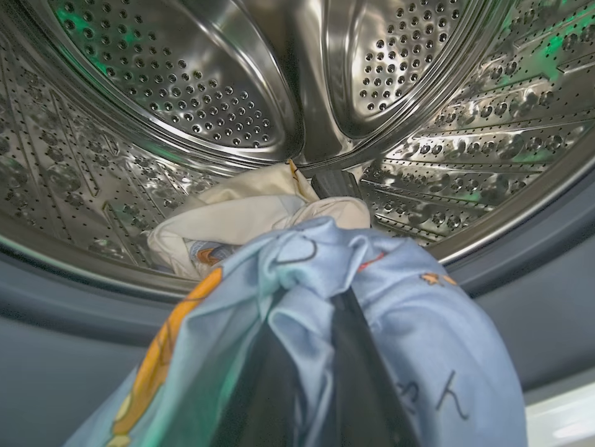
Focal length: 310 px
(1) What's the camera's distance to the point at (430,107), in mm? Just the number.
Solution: 373
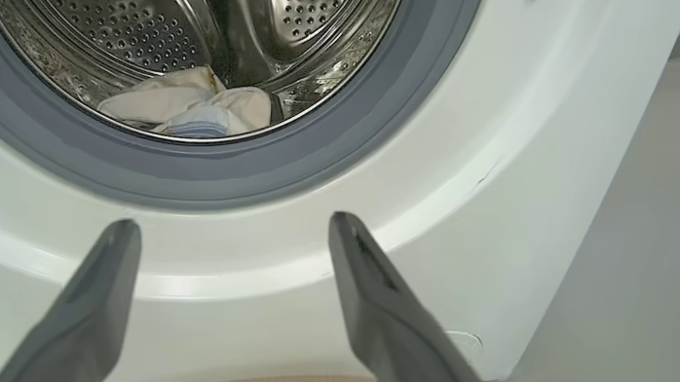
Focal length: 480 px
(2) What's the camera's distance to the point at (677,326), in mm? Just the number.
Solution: 648
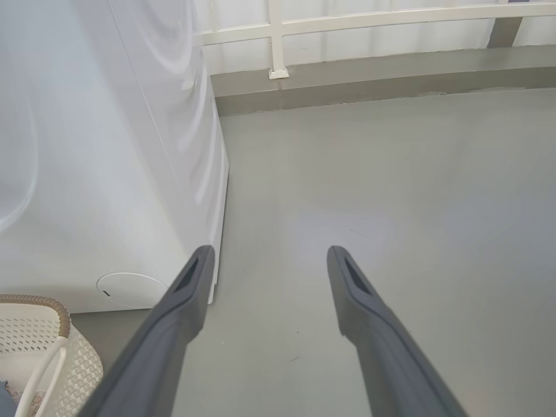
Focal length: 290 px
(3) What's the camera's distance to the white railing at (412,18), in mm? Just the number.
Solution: 855
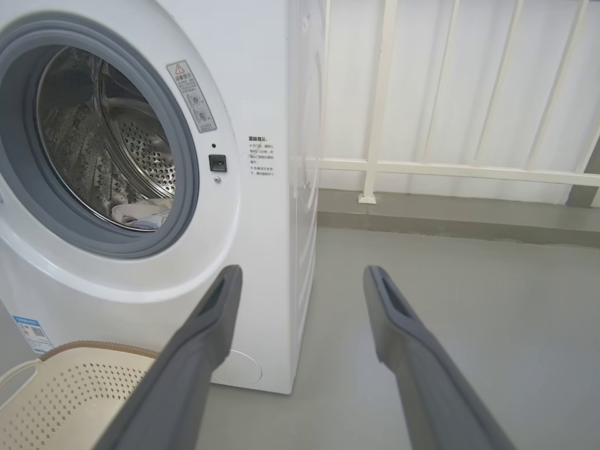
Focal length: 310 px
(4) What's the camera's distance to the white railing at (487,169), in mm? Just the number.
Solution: 1048
